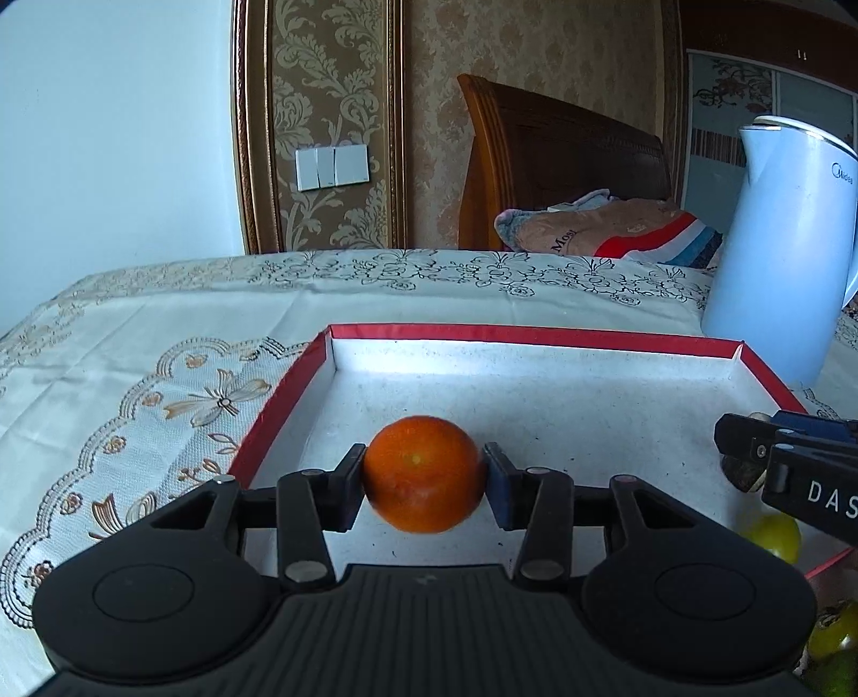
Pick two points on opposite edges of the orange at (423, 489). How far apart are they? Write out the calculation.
Real span ≈ 4.1 cm
Edge pixels: (422, 534), (425, 416)
Apparent span = √((425 − 422)² + (534 − 416)²) = 118 px
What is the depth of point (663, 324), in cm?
34.3
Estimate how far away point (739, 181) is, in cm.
230.6
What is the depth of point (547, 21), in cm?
105.1
